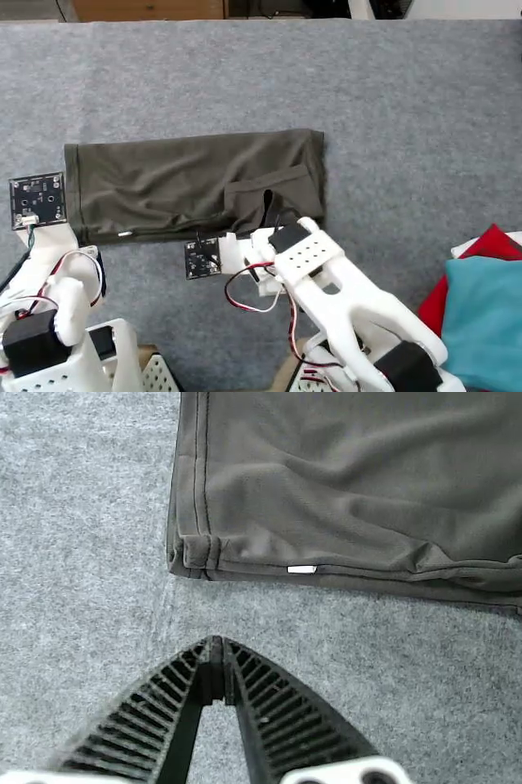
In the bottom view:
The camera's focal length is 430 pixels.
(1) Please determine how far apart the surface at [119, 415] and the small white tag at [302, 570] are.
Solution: 0.160 meters
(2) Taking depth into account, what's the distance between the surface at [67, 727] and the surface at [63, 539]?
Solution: 0.115 meters
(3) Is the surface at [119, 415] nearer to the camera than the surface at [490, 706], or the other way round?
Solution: The surface at [490, 706]
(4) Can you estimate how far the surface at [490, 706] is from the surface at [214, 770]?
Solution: 0.151 meters
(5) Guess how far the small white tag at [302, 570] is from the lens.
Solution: 0.253 meters
